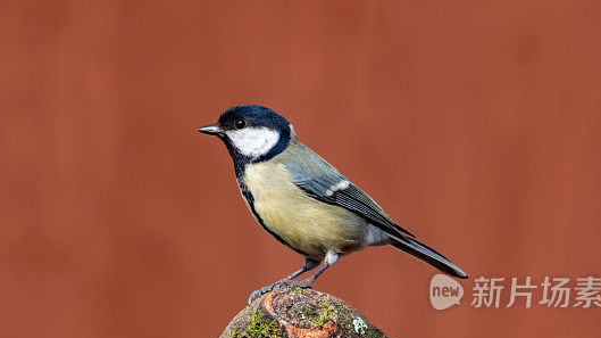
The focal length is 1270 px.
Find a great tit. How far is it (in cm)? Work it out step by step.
Pixel: (306, 197)
Edge pixels: (213, 124), (465, 277)
Size in the image = √((465 − 213)² + (277 − 124)²) = 295 px
Real size ≈ 13.2 cm
Depth = focal length × real size ÷ size in the image = 1270 × 13.2 ÷ 295 = 56.8 cm
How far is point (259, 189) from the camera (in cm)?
56.6
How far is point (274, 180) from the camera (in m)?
0.565
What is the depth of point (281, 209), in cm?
56.1
